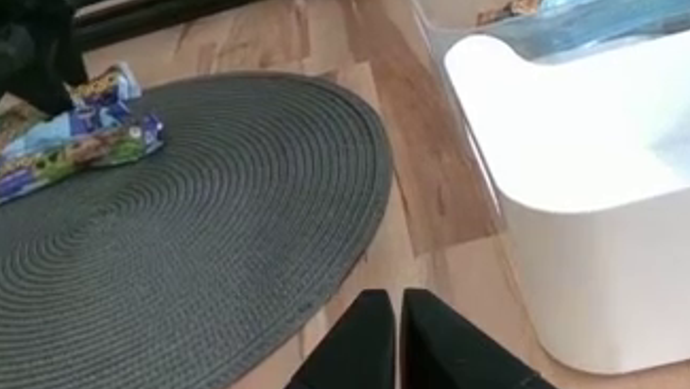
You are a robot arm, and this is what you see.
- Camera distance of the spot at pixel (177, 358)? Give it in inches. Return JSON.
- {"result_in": 11.9}
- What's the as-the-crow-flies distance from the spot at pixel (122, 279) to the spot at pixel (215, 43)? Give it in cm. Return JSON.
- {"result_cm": 34.4}
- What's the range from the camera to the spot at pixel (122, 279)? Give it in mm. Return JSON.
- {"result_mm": 361}
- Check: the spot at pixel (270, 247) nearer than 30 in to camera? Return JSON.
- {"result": true}
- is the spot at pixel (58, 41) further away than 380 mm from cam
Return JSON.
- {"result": true}
